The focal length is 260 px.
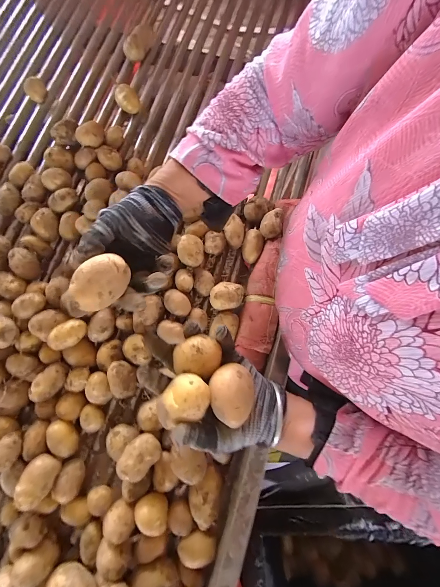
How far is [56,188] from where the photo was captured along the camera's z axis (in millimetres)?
447

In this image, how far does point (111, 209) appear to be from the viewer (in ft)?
0.872

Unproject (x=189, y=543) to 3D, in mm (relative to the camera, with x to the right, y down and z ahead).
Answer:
(-40, 325, 352)

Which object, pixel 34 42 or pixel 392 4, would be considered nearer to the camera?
pixel 392 4

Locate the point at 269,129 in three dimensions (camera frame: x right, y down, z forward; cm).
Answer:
(5.6, -18.5, 29.0)

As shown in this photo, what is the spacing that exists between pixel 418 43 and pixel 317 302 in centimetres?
18.2

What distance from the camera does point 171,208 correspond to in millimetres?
302

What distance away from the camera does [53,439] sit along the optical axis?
14.32 inches

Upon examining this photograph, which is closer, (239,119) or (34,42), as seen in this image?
(239,119)

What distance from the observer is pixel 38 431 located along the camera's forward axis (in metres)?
0.373

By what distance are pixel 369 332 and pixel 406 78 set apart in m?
0.161

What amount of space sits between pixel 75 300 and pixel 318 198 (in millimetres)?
238

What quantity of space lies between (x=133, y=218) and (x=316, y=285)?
0.196 meters

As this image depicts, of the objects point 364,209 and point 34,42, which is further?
point 34,42

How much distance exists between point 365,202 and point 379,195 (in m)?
0.010

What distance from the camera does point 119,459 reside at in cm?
34.6

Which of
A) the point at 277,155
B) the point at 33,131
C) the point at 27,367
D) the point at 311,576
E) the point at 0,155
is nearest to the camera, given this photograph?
the point at 277,155

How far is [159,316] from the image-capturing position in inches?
15.92

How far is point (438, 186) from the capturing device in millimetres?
135

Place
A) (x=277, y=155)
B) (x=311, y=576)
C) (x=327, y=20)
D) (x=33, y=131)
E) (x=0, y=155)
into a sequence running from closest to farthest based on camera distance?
(x=327, y=20)
(x=277, y=155)
(x=0, y=155)
(x=33, y=131)
(x=311, y=576)

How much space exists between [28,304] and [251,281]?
0.337 meters

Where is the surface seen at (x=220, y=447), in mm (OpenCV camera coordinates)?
(0, 145, 253)

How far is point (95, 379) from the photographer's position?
378mm
